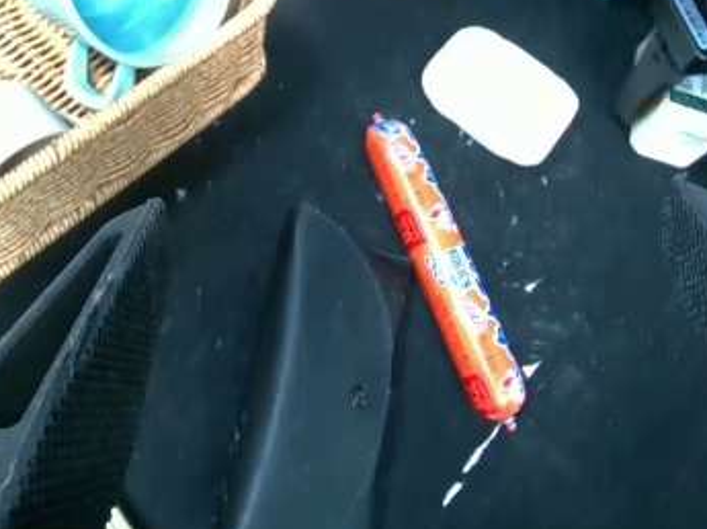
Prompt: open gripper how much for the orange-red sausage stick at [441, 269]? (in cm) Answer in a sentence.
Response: Side to side, the width of the orange-red sausage stick at [441, 269] is about 3 cm.

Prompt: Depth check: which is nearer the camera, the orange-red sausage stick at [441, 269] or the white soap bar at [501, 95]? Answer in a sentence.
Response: The orange-red sausage stick at [441, 269] and the white soap bar at [501, 95] differ in depth, and the closer of them is the orange-red sausage stick.

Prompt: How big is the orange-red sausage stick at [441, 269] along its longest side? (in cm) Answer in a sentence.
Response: The estimated length of the orange-red sausage stick at [441, 269] is 17 cm.

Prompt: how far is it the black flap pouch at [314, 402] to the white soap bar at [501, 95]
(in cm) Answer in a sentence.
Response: Between the black flap pouch at [314, 402] and the white soap bar at [501, 95], the distance is 22 cm.

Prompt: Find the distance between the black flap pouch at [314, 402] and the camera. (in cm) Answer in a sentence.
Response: Looking through the camera, the black flap pouch at [314, 402] is about 28 cm away.

